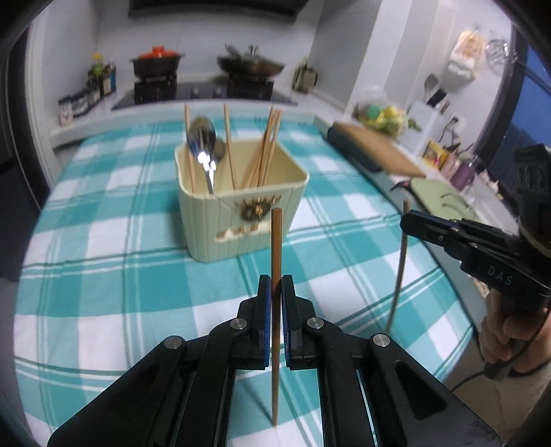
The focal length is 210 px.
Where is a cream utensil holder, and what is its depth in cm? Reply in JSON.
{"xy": [213, 221], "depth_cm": 23.6}
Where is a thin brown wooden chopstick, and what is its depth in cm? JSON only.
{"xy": [190, 157], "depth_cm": 27.4}
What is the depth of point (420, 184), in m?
0.489
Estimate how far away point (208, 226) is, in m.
0.238
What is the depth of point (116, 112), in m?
0.503
